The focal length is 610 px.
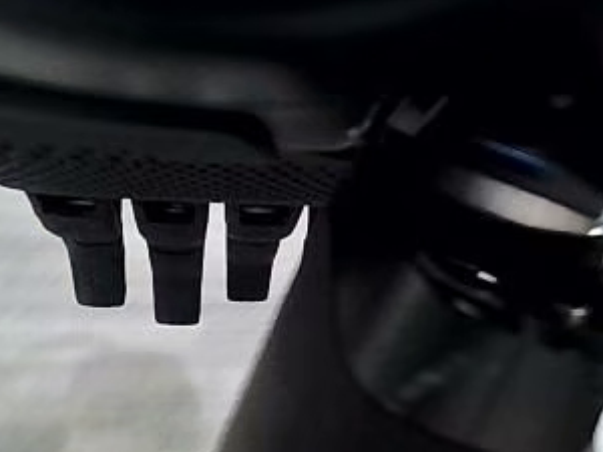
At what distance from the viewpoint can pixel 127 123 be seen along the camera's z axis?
0.212 ft

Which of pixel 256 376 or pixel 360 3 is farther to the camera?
pixel 256 376

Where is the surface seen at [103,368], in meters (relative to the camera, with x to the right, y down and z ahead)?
(-0.184, 0.132, 0.539)

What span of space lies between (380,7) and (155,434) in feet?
1.732

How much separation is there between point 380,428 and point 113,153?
4.4 centimetres

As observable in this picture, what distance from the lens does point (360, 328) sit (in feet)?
0.220

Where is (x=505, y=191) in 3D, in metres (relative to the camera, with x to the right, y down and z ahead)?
(0.021, -0.003, 0.066)

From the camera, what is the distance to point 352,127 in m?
0.068

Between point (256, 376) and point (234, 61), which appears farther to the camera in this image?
point (256, 376)

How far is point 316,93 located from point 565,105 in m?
0.025

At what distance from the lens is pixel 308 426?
0.072 meters

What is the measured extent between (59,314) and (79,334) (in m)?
0.027

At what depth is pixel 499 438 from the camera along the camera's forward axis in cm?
6.3

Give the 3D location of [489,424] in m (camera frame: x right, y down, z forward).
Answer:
(0.019, 0.021, 0.063)

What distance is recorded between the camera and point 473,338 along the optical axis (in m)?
0.062

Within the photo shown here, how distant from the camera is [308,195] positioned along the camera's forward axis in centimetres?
8.2

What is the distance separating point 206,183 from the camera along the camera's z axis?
81 millimetres

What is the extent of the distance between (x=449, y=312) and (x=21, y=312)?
0.563 meters

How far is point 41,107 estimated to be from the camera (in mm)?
64
